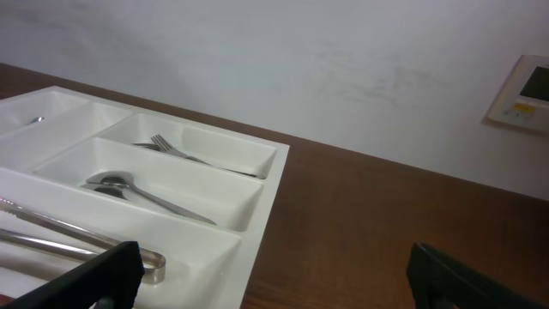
Sideways, where's the spoon located at (x=118, y=178) compared to the fingertips? Roughly is fine. Write numbers in words.
Answer: twenty-one centimetres left
What's the sideways correction so the jaws line up with the metal utensil located at (x=163, y=144)? Roughly is fine. Write numbers in words.
Answer: nineteen centimetres left
how far forward along the gripper's pointing direction is the spoon located at (x=118, y=178) relative to the finger tips
Roughly is fine. Write numbers in words.
Answer: twenty-five centimetres
How far away along the pointing direction is the metal utensil located at (x=163, y=144) from the gripper fingertips? Roughly is fine. Write numbers in words.
Answer: thirty-six centimetres
